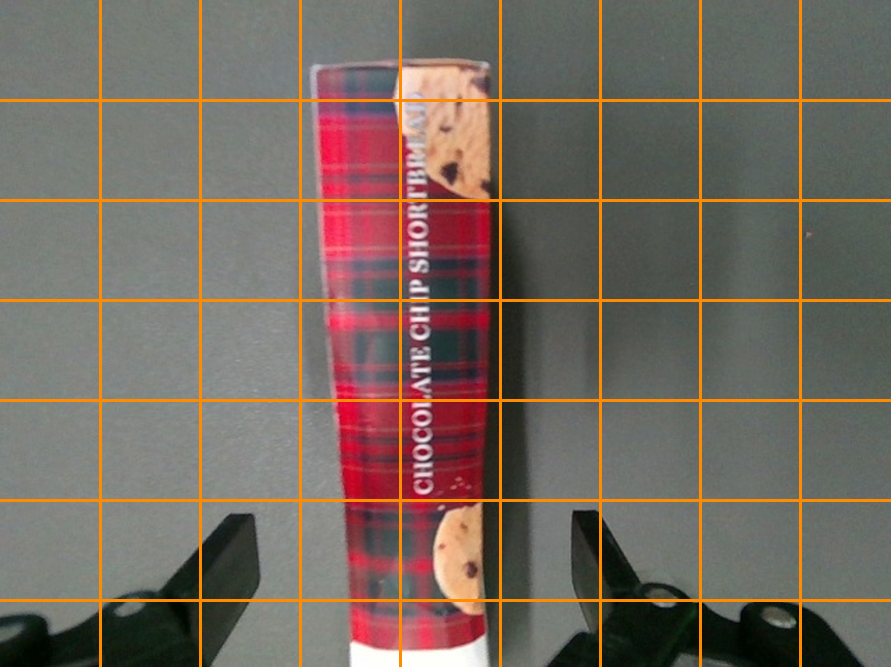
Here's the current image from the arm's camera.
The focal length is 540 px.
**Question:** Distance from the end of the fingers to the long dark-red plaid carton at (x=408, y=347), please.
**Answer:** 0.064 metres away.

